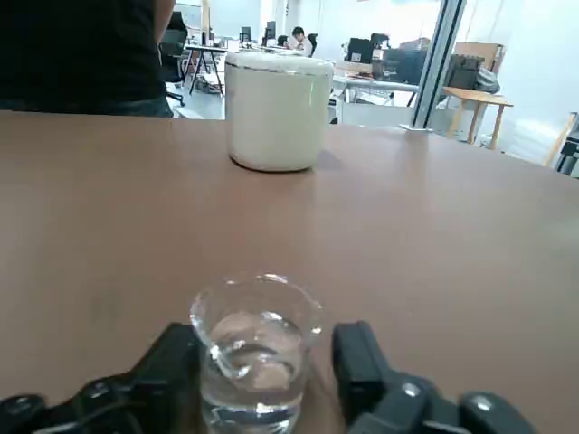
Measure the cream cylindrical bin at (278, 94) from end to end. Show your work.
True size ≈ 13.4 cm
Opposite edges: (270, 170), (280, 55)
Apparent size = √((280 - 270)² + (170 - 55)²) = 115 px
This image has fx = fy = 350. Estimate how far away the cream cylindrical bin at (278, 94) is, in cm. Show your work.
Distance = focal length · true size / apparent size = 350 · 13.4 / 115 = 40.8 cm
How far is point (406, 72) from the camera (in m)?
2.639
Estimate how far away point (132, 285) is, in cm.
22.8
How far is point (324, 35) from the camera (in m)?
5.474
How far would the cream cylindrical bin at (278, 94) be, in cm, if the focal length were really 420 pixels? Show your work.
Distance = focal length · true size / apparent size = 420 · 13.4 / 115 = 48.9 cm
